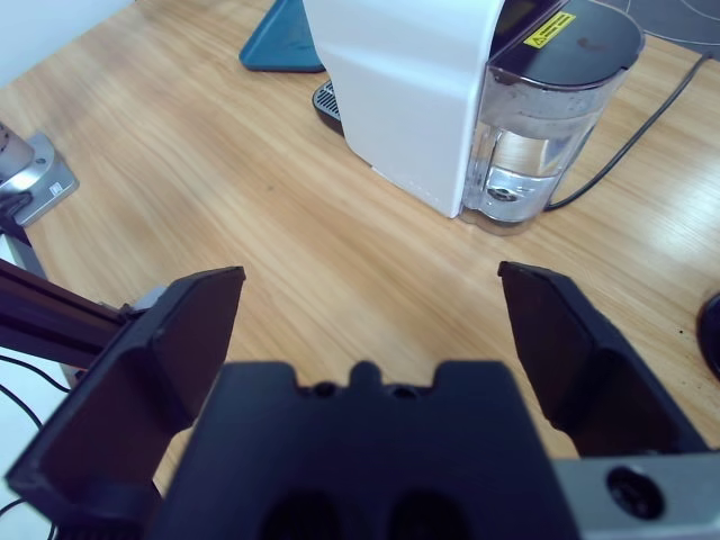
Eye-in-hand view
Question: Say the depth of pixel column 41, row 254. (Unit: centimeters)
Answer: 43.0 cm

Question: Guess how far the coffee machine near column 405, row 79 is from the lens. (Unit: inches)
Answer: 10.5 in

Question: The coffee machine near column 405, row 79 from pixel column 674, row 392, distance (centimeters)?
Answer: 33.3 cm

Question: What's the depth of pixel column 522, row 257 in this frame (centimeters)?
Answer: 33.5 cm

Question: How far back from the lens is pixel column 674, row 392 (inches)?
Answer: 10.4 in

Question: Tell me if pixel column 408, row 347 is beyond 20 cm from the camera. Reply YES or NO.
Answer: YES

